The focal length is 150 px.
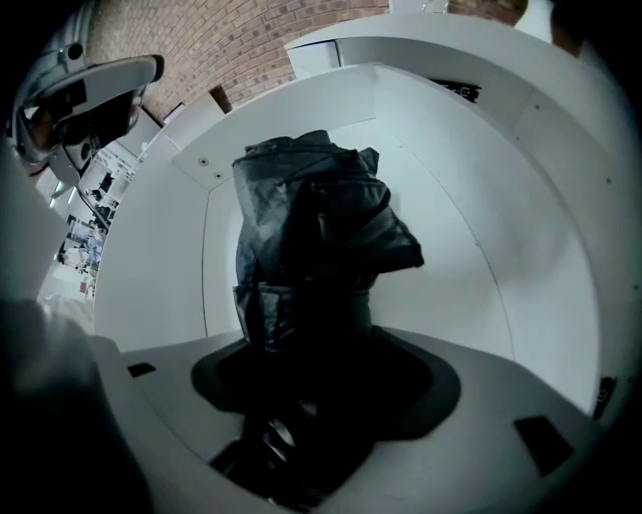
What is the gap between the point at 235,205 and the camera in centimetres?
18.0

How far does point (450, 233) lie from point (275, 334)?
0.500ft

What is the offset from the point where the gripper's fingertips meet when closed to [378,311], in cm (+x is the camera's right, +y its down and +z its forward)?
(5.0, -1.0, 0.1)

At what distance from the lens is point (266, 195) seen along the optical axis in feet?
0.221

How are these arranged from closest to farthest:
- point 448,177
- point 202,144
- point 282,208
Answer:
point 282,208, point 448,177, point 202,144

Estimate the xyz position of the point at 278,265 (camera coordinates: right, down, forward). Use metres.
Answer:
(-0.020, 0.005, 0.068)

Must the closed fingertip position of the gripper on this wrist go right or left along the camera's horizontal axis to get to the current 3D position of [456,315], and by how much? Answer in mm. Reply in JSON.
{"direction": "right", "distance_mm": 111}

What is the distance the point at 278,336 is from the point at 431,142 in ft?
0.641

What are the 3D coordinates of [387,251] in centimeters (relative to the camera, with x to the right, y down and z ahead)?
(2.9, -0.2, 6.4)

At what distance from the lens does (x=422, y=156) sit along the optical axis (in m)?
0.126

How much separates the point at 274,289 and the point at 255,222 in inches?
1.34

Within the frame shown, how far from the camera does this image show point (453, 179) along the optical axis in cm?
10.0

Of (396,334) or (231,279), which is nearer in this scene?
(396,334)

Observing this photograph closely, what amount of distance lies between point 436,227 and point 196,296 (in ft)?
0.842

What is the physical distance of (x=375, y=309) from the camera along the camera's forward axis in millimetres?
108

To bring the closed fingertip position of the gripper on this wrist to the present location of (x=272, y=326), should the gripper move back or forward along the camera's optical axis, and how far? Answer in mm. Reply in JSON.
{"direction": "back", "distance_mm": 37}

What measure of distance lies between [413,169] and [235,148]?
22.5 centimetres

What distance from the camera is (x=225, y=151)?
16.3cm

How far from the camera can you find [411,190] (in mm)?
128

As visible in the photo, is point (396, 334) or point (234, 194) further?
point (234, 194)

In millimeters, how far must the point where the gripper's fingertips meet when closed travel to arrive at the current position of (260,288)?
56

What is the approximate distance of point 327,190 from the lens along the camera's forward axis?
0.067m

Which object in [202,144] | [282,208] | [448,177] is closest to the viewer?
[282,208]

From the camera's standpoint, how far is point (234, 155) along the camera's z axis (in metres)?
0.174

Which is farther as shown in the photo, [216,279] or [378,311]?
[216,279]

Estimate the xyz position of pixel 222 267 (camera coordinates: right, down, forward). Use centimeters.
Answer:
(-11.5, 1.5, 15.6)

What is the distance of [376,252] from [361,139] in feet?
0.591
